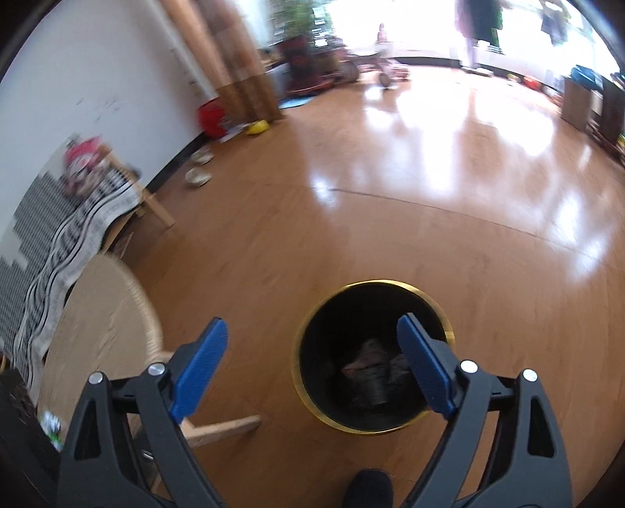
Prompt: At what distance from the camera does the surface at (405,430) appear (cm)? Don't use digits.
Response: forty-one centimetres

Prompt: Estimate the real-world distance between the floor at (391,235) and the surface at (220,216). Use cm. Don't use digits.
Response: seventy-eight centimetres

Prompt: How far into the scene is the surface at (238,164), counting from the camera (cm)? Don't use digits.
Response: one hundred thirty-four centimetres

